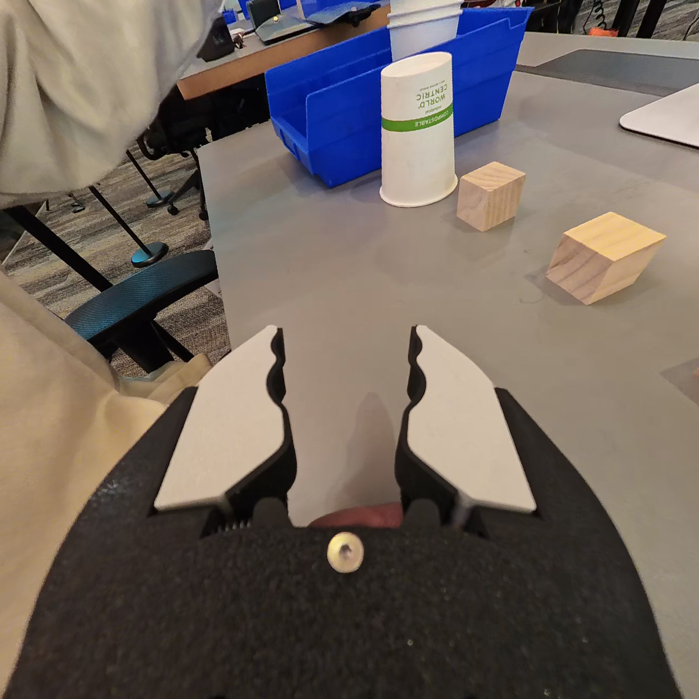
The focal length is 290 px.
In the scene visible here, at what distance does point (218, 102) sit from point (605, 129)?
78.3cm

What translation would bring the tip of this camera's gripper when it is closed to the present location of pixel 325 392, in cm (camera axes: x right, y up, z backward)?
(-1.6, -4.0, -6.6)

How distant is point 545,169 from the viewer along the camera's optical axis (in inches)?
12.50

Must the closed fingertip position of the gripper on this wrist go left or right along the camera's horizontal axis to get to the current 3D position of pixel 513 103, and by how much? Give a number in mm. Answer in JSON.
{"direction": "right", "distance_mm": 244}

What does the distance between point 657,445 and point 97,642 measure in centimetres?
22.3

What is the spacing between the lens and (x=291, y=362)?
0.761 feet

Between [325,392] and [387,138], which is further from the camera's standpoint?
[387,138]

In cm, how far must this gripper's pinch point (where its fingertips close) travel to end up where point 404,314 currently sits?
10.7

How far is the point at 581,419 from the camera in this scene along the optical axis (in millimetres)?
166

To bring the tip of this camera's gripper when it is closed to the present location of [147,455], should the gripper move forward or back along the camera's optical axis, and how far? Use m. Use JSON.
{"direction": "back", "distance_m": 0.074}

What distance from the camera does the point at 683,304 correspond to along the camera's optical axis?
19.4cm

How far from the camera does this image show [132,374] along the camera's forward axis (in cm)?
130.3

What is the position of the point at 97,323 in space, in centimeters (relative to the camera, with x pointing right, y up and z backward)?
(-32.9, 3.4, -38.3)

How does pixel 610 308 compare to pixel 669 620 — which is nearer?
pixel 669 620

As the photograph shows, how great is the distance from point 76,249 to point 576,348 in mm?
3131

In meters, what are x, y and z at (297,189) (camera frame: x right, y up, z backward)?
(-0.073, 0.226, -0.412)

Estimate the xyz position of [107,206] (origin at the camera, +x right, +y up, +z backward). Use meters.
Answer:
(-1.353, 0.799, -1.643)

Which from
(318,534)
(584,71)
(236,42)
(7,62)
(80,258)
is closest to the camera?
(318,534)

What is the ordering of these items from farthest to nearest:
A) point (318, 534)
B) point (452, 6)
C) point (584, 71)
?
point (584, 71) → point (452, 6) → point (318, 534)

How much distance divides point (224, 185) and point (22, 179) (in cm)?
26.0

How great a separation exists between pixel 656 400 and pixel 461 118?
40.4 centimetres

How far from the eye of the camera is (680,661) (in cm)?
11.0

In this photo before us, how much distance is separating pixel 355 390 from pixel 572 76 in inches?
24.07

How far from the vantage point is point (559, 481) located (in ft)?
0.21

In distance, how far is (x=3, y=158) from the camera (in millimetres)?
249

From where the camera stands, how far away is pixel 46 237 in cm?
51.2

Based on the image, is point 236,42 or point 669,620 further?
point 236,42
